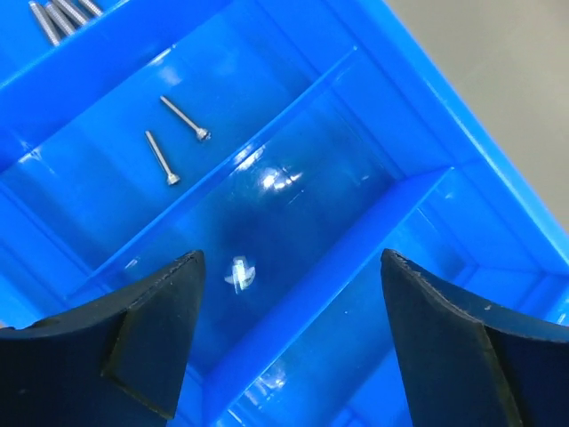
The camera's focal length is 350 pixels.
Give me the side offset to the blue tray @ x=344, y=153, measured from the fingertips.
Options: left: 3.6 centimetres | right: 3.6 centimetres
right: 3.6 centimetres
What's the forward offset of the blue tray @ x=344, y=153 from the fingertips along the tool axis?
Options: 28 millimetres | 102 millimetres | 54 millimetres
102 millimetres
